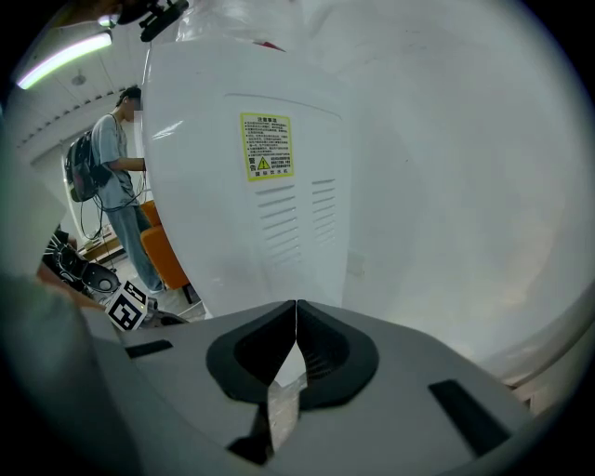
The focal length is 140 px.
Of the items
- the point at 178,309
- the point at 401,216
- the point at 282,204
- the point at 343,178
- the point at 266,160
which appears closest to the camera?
the point at 266,160

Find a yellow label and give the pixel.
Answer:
[267, 146]

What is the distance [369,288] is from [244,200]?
465 mm

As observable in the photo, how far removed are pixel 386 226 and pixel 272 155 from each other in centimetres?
32.2

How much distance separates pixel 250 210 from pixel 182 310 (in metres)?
1.029

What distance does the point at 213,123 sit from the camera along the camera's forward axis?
3.50 inches

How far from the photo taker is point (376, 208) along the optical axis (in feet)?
1.079

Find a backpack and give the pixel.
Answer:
(106, 177)

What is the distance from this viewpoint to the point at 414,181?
0.244 meters

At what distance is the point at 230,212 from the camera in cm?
12.6

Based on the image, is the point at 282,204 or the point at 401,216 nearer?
the point at 282,204

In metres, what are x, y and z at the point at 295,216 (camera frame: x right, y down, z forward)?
(-0.005, -0.025, 0.179)

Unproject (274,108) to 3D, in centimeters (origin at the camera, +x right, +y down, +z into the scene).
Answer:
(-2.4, -13.0, 11.3)

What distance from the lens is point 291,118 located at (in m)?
0.129

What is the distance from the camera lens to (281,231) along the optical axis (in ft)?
0.565

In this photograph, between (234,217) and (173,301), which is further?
(173,301)

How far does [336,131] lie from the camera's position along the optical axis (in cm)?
17.6

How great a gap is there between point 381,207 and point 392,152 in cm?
13.4

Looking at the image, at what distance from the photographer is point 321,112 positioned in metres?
0.149
